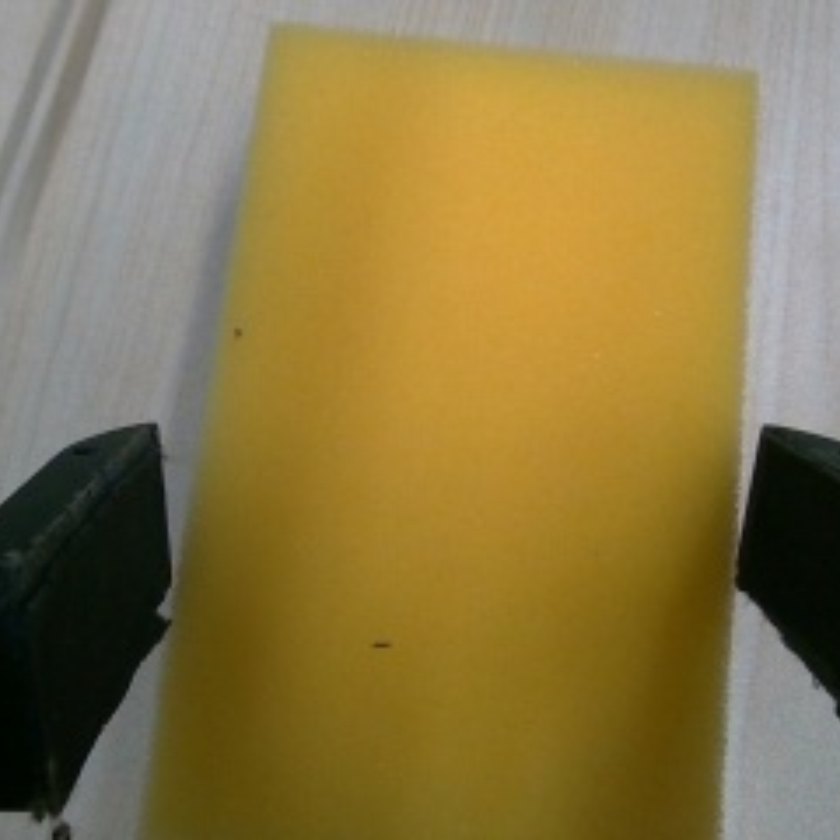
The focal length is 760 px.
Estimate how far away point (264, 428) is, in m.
0.10
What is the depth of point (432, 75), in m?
0.10
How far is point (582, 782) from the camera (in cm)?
8.8
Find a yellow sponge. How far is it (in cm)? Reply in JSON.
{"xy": [453, 631], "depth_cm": 9.1}
